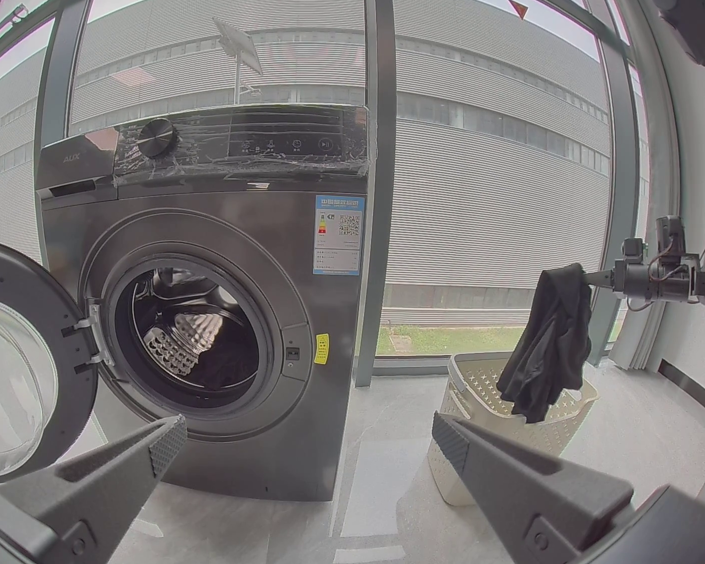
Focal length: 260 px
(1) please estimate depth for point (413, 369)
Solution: The depth is 115.4 centimeters.
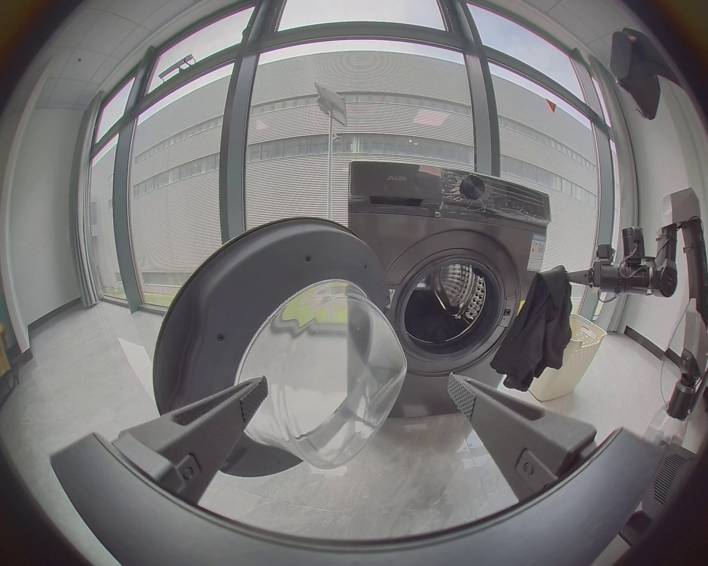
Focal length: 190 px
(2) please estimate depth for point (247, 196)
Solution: The depth is 100.0 centimeters.
